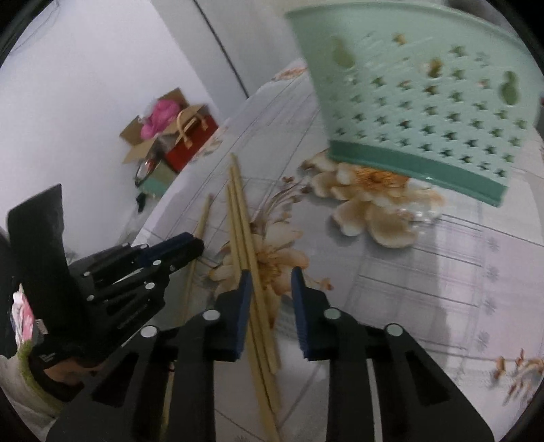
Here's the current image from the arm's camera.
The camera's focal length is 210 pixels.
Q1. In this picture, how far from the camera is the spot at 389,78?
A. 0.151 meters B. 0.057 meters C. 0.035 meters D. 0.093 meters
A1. D.

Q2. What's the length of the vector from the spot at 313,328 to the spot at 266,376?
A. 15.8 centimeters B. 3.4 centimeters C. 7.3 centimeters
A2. C.

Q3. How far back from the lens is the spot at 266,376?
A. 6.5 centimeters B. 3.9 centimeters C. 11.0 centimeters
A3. C.

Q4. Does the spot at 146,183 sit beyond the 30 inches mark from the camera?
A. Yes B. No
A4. A.

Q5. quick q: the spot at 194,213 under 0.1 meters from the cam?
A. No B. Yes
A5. A.

